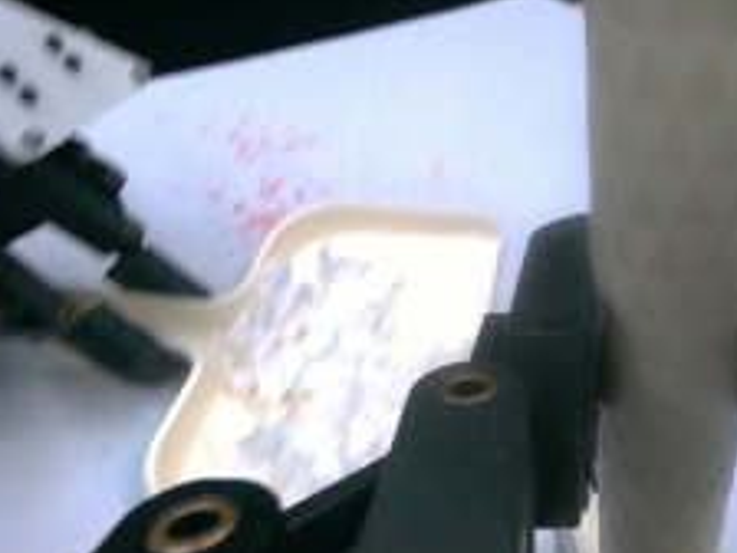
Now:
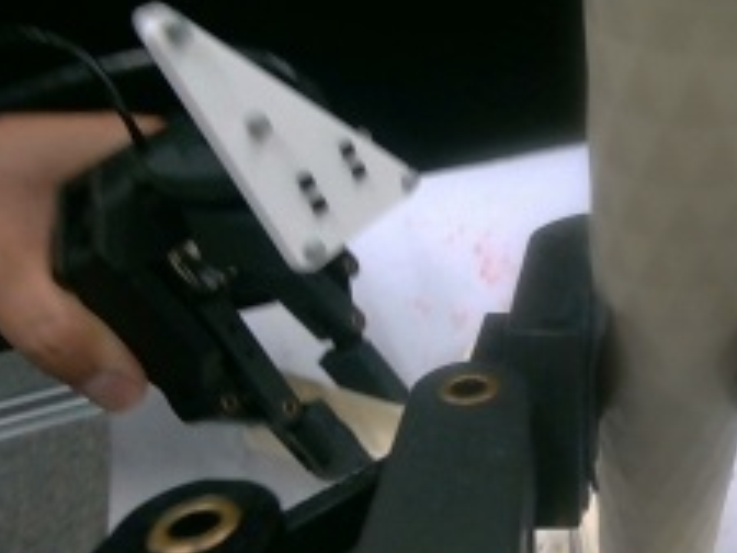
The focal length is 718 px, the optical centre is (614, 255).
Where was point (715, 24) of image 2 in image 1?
moved
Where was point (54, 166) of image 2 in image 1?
out of view
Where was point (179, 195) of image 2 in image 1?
out of view
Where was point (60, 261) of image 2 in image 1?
out of view
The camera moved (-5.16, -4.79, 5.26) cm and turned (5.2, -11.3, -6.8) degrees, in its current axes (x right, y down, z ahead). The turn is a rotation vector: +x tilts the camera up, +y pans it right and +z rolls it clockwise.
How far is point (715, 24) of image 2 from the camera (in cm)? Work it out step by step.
Same point in image 1: it moved, so can't triangulate
Estimated depth ≈ 6.3 cm
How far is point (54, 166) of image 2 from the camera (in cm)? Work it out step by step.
Same point in image 1: out of view, so can't triangulate
Estimated depth ≈ 21.7 cm
